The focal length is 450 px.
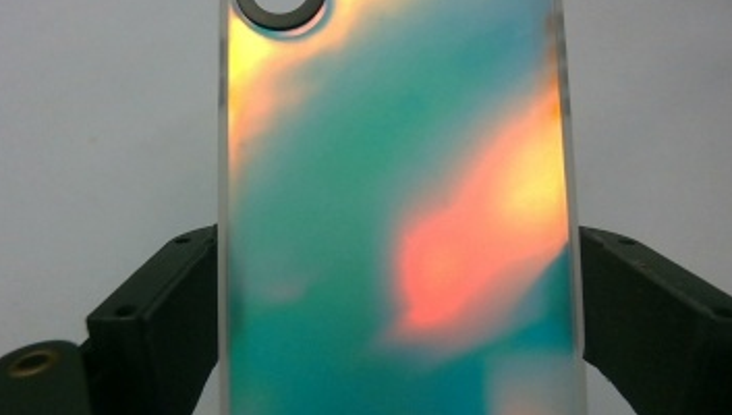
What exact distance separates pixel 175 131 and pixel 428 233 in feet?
0.57

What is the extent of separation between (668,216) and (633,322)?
0.14m

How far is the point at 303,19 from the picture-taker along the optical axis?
83 mm

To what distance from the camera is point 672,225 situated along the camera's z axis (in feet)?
0.60

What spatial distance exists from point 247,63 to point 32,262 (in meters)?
0.16

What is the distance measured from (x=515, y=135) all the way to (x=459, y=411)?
0.168 feet

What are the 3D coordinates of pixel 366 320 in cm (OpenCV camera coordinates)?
(0.0, 2.0, 7.9)

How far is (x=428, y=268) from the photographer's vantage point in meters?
0.08

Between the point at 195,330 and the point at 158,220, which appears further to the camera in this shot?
the point at 158,220

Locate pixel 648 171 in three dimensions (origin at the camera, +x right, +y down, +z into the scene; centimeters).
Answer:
(12.2, -1.6, 19.5)

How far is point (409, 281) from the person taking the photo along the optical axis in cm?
8.0

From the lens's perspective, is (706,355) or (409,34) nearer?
(706,355)

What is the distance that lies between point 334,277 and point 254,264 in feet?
0.05

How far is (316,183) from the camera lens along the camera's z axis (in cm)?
8.1

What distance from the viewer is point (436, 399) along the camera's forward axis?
79 mm

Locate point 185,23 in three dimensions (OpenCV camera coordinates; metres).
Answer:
(-0.102, -0.104, 0.256)

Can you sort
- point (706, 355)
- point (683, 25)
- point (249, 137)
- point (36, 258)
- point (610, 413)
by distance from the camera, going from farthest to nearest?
point (683, 25) > point (36, 258) > point (610, 413) > point (249, 137) > point (706, 355)

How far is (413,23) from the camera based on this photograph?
0.09 m

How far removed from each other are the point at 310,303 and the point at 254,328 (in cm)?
1.1

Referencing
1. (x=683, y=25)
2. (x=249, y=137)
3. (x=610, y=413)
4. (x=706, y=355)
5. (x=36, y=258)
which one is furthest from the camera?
(x=683, y=25)

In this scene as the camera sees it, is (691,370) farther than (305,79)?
No

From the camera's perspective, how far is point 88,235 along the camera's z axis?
18.7 centimetres

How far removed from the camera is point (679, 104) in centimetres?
21.3
